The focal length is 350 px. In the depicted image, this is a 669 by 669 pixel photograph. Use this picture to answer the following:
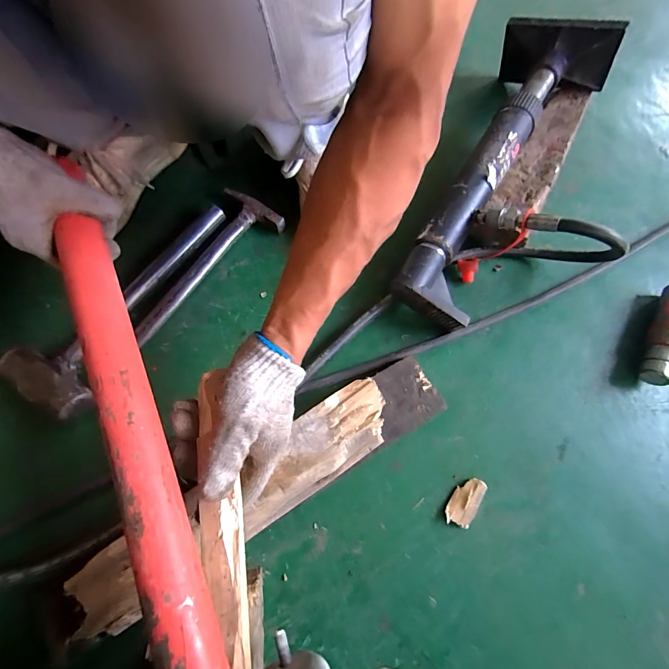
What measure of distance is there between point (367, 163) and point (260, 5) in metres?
0.147

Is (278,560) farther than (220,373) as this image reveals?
Yes

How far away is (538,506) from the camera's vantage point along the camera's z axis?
407 mm

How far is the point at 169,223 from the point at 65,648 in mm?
483

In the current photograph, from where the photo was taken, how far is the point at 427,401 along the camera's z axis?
1.322 ft

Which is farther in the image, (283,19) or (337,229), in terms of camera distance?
(337,229)

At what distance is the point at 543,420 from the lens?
17.33 inches

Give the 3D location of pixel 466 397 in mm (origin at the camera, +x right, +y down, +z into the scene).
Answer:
(164, 79, 440)

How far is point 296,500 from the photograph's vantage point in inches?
13.92

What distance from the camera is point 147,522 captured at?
0.239m

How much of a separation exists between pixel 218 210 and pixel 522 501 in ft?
1.736

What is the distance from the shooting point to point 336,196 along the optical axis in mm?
281

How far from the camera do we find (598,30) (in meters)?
0.508

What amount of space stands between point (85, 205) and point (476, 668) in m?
0.605

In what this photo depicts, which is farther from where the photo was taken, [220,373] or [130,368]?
[220,373]

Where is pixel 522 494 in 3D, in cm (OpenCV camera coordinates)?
(21.8, 18.6, 41.0)

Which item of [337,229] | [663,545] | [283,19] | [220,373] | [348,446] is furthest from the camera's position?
[663,545]

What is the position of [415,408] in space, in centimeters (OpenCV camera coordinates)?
(9.3, 8.5, 40.2)

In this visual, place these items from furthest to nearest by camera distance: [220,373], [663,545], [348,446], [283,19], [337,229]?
[663,545] → [348,446] → [220,373] → [337,229] → [283,19]

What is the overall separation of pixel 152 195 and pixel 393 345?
16.10 inches

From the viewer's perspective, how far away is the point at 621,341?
482 mm

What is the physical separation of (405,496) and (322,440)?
0.434ft

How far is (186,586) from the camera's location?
0.233 metres
